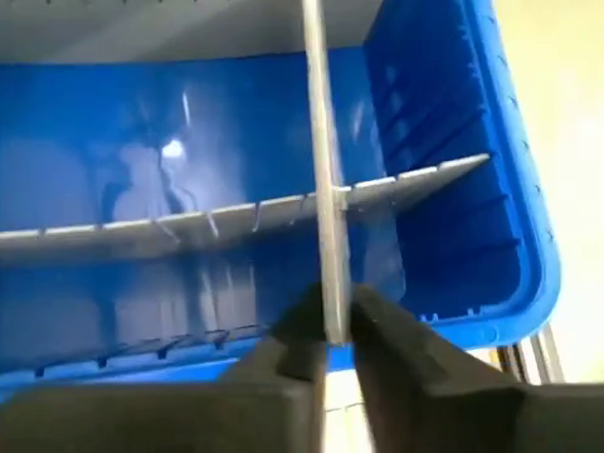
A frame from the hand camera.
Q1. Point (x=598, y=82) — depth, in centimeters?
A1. About 155.7 cm from the camera.

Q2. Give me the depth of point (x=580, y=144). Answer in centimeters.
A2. Maybe 149.2 cm.

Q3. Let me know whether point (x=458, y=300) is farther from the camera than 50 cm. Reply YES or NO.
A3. NO

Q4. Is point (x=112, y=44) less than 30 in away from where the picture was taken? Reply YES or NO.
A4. YES

